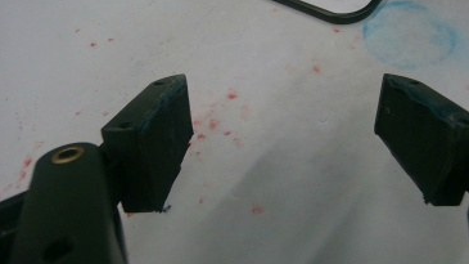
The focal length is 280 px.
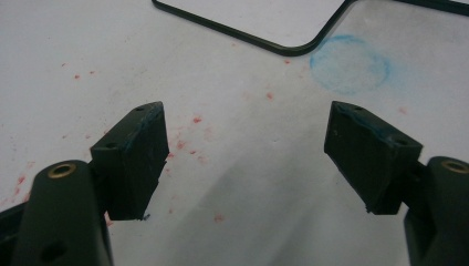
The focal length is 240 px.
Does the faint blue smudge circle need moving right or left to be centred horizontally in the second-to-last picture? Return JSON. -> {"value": "left"}
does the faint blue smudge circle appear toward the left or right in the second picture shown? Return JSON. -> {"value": "right"}
